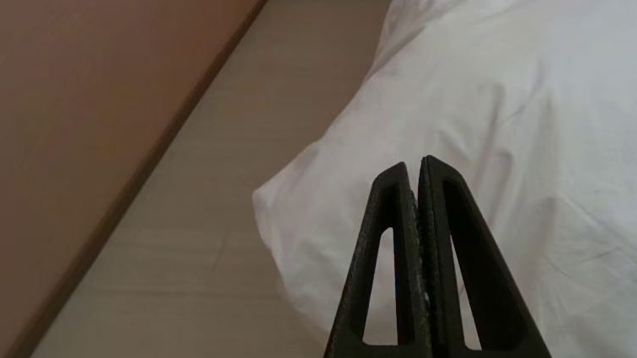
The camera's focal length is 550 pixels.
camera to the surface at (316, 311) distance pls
Approximately 0.59 m.
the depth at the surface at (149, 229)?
Approximately 1.25 m.
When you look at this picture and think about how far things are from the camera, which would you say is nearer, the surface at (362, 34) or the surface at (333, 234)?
The surface at (333, 234).
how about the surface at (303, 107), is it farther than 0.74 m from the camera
Yes.
